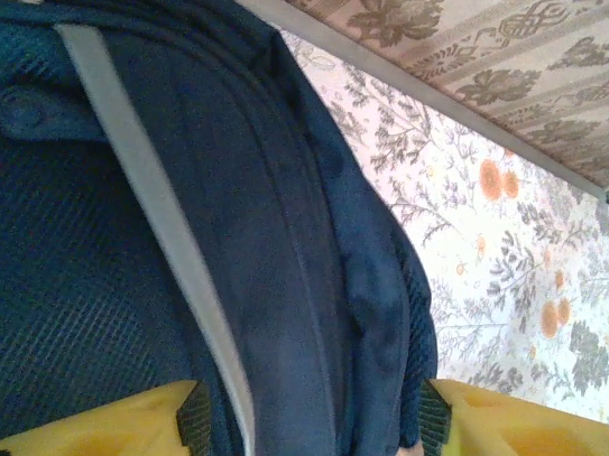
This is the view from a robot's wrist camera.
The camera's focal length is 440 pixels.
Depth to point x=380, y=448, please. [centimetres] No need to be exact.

20

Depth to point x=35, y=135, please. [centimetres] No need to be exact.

12

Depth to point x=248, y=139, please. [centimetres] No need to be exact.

16

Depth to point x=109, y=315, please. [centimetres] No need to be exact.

13

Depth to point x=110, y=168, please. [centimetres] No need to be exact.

13

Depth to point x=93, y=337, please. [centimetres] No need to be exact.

13

